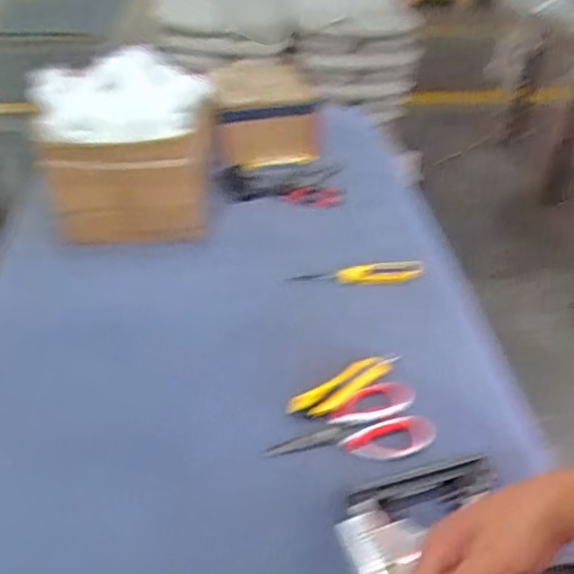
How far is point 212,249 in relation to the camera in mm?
1020

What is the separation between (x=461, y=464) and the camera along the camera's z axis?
667 millimetres

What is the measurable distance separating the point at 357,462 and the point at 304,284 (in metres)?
0.333

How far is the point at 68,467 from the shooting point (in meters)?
0.802

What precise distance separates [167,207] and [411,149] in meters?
1.797

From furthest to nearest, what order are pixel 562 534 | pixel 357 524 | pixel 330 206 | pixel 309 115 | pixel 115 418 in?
pixel 309 115, pixel 330 206, pixel 115 418, pixel 357 524, pixel 562 534

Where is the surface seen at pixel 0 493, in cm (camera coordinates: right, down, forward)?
(-39.8, 28.6, 79.8)

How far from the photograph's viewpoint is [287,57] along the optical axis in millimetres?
1866

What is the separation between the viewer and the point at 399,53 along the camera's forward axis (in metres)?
2.138

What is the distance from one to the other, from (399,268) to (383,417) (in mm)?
283

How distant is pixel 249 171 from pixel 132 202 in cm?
28.5

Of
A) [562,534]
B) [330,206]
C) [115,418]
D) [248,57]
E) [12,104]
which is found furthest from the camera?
[12,104]

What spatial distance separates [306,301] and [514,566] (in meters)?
0.610

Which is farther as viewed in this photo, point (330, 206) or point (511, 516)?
point (330, 206)

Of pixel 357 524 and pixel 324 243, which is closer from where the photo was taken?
pixel 357 524

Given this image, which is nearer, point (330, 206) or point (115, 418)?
point (115, 418)

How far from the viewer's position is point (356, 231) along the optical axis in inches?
46.03

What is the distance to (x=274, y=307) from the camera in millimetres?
967

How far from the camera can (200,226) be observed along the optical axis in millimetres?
1017

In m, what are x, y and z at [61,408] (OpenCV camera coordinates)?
(-0.317, 0.171, 0.808)

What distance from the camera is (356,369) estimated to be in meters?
0.774

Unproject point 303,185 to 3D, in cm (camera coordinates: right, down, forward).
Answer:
(3.4, -20.7, 116.7)

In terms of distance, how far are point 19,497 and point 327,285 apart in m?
0.544
